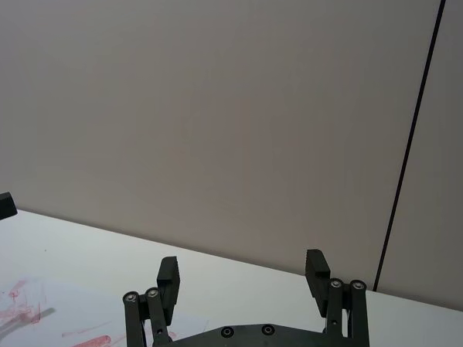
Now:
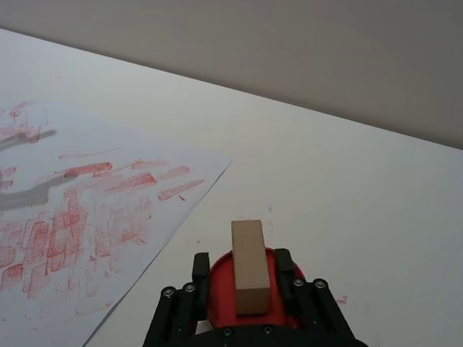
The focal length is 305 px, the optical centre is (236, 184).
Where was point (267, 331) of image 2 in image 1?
on the gripper
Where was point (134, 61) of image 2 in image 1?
[113, 230]
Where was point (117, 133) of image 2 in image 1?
[110, 305]
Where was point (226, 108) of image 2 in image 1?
[196, 272]
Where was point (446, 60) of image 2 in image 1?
[344, 231]
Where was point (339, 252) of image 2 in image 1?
out of view
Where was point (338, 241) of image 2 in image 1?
out of view
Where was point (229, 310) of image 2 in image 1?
out of view
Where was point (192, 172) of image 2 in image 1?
[177, 337]
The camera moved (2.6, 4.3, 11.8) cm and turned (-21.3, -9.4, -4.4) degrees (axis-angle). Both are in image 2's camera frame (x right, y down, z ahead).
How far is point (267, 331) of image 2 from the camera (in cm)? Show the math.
Match in image 1: it moves with the camera, so can't triangulate
Estimated depth ≈ 10.9 cm
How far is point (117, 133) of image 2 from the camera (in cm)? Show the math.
Match in image 1: (110, 305)
Lens distortion: small
Corrected for the turn = (110, 305) rotated by (21.3, 9.4, 4.4) degrees = (168, 176)
Shift in x = 168 − 117 = 51 px
Pixels from centre = 168 − 236 = -68 px
Depth = (focal length × move right − pixels from centre × move ahead) ÷ shift = (305 × 2.6 − (-68) × 11.8) ÷ 51 = (793 − (-802.4)) ÷ 51 = 1595.4 ÷ 51 = 31.3 cm
